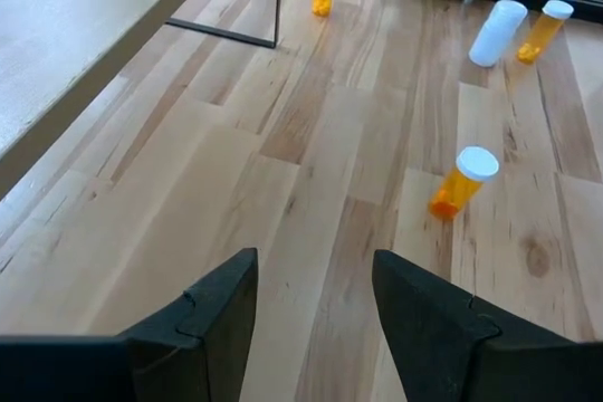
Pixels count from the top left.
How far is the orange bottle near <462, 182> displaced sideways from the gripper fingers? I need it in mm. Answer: 112 mm right.
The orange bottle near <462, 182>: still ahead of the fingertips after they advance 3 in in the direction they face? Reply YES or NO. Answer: YES.
